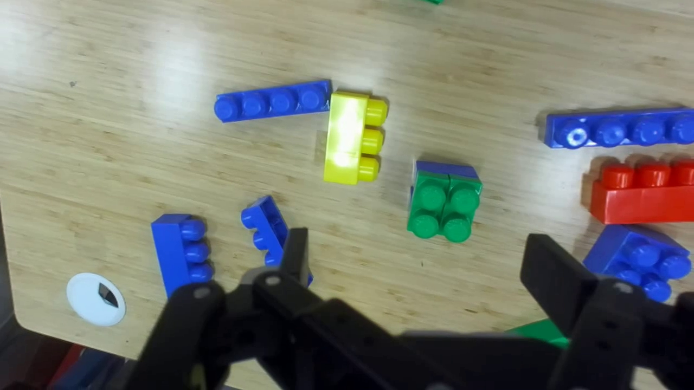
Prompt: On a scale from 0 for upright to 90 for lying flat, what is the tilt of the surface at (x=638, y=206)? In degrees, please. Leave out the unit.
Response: 89

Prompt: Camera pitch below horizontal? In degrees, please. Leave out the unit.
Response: 67

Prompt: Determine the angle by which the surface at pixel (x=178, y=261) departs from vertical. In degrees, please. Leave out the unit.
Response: 87

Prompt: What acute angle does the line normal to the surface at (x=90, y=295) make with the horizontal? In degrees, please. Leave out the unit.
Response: 90

